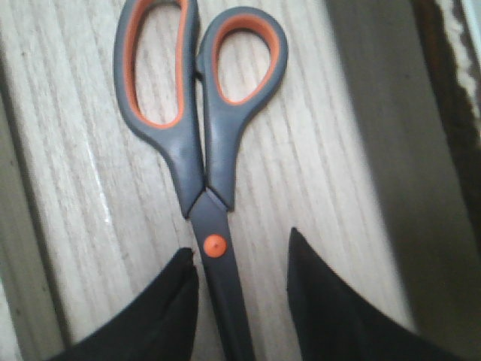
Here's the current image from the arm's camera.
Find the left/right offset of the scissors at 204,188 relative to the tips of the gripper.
1.8 centimeters left
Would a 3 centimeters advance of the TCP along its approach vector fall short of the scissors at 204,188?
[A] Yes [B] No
A
